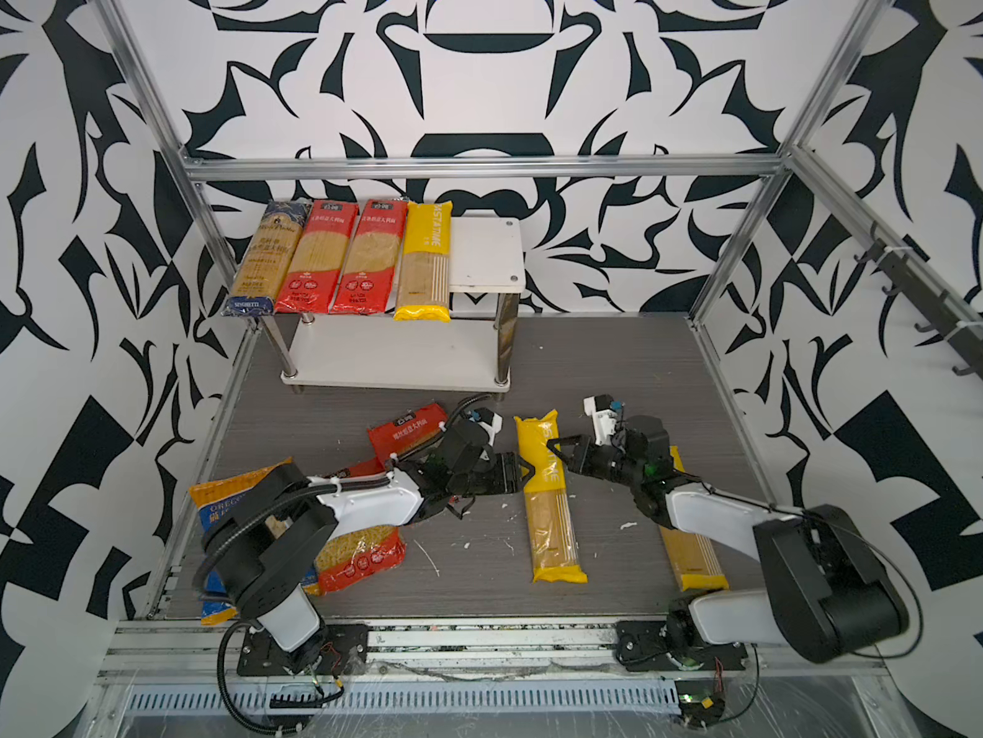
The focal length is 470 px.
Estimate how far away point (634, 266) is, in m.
1.179
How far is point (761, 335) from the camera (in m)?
1.039
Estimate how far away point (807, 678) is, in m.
0.738
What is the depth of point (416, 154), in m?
0.953
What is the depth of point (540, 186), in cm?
101.5
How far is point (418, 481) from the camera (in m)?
0.654
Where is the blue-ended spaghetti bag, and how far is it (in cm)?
(264, 264), 80.1 cm
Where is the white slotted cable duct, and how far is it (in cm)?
(627, 695), 72.0 cm
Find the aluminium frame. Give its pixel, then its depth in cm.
(203, 168), 94.6 cm
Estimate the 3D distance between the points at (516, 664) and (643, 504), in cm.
32.9
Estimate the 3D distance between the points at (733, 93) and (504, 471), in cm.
81.0
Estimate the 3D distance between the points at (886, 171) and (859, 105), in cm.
14.2
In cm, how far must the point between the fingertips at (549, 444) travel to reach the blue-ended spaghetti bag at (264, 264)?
60.7
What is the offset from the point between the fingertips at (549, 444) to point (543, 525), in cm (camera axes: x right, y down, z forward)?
-1.9, 13.9, -4.4
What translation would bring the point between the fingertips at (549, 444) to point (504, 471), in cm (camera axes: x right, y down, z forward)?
-9.9, 2.1, -13.2
